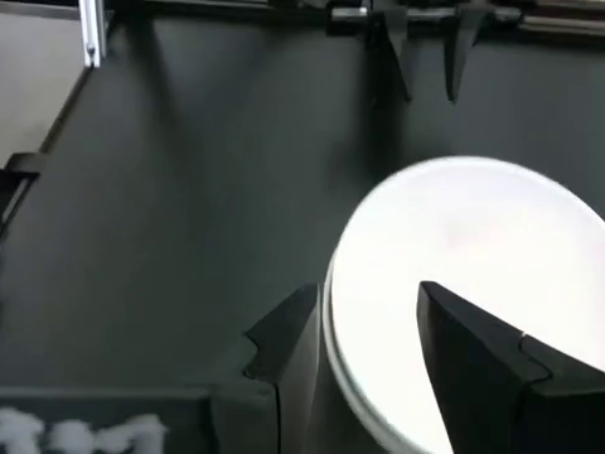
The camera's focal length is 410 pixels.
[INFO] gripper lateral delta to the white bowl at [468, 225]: Right: 7 cm
